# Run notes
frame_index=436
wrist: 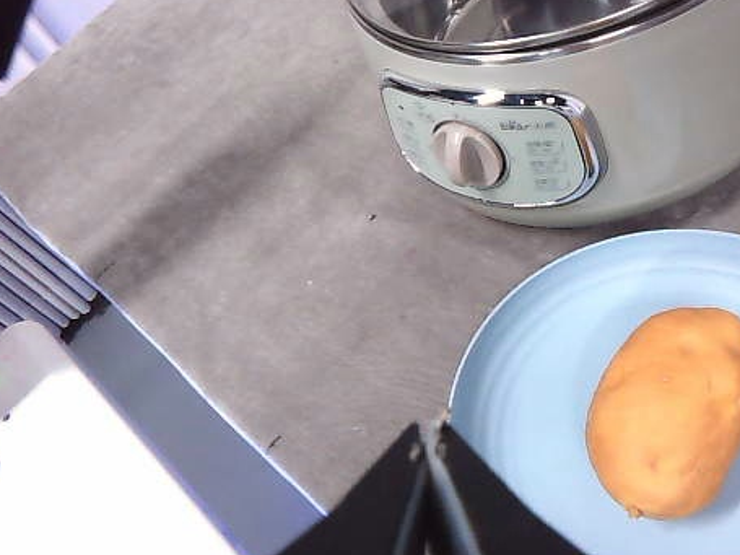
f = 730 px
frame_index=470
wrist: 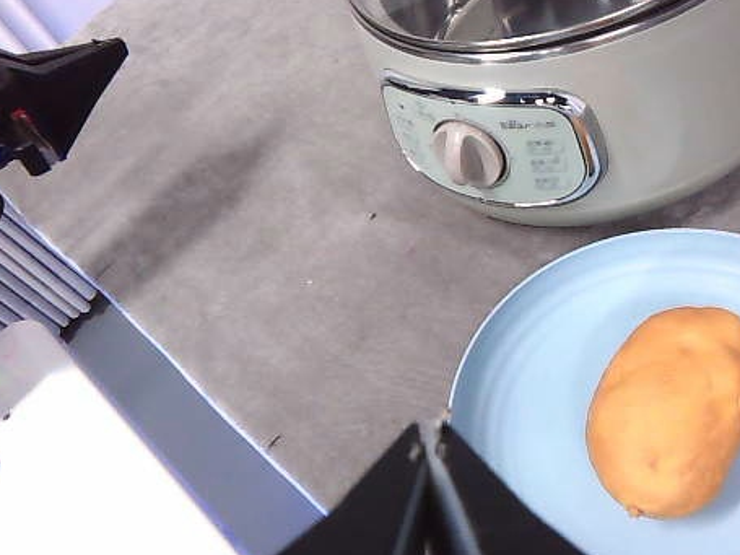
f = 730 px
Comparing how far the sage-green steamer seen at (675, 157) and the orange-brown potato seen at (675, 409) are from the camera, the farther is the sage-green steamer.
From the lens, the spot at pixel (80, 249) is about 578 mm away.
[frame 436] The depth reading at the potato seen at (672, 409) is 277 mm.
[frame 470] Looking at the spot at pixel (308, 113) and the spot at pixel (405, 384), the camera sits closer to the spot at pixel (405, 384).
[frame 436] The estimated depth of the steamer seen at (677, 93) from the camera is 319 mm.
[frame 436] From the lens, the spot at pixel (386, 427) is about 391 mm away.
